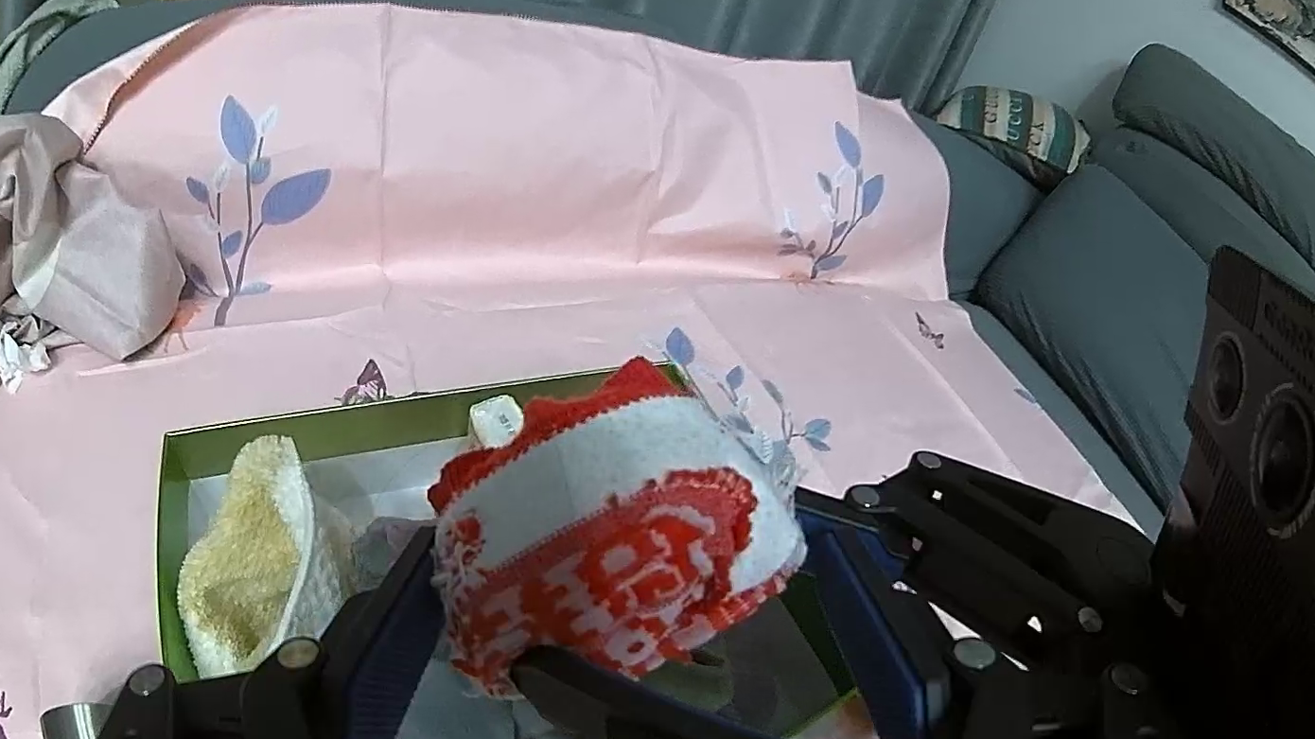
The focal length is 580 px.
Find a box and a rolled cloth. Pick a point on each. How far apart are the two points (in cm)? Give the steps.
Box: pixel (172, 524), depth ≈ 17.2 cm
Rolled cloth: pixel (617, 543), depth ≈ 8.7 cm
Offset in the image plane ≈ 19.0 cm
Depth offset = 17.2 - 8.7 = 8.5 cm
Distance = √(offset in the image plane² + depth offset²) = √(19.0² + 8.5²) = 20.8 cm
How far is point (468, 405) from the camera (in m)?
0.265
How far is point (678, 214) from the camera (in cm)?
53.8
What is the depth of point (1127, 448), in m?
0.625
